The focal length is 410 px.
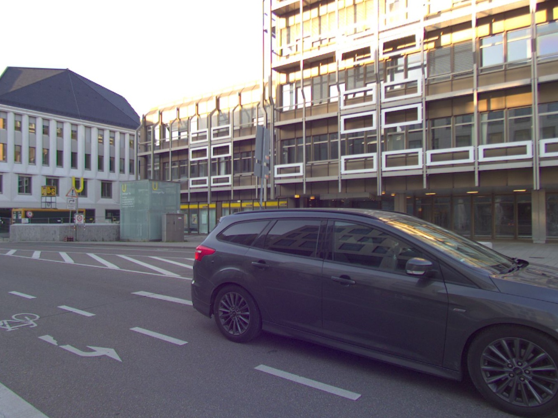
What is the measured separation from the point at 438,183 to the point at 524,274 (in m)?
22.5

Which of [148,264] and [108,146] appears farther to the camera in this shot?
[108,146]

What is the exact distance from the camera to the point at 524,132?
93.3 ft

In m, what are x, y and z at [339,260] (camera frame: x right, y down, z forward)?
(0.54, 0.46, 3.86)

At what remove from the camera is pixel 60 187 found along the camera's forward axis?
1731 inches

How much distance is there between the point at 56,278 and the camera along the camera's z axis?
9024mm

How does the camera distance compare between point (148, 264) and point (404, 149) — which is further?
point (404, 149)

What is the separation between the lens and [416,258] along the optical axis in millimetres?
3478

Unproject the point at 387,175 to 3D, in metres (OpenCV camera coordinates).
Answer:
(6.29, -1.92, 24.96)

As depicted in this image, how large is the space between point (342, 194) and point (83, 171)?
32.7 m

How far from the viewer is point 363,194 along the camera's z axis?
1095 inches

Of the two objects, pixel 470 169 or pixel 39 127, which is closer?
pixel 470 169

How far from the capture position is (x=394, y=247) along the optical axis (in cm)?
485

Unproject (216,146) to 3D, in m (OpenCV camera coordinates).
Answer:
(-5.49, -5.25, 35.05)

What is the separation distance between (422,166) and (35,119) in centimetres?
3940

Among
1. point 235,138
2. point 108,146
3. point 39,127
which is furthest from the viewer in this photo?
point 108,146

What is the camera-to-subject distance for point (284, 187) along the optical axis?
29727mm

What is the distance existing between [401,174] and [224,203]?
1702 cm

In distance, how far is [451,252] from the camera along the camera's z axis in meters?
3.50

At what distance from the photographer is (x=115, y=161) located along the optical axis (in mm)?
49887

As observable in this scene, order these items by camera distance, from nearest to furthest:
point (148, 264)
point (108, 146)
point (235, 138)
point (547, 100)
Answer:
1. point (148, 264)
2. point (547, 100)
3. point (235, 138)
4. point (108, 146)

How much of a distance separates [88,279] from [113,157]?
4477 centimetres

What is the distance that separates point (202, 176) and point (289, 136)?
11.9 metres
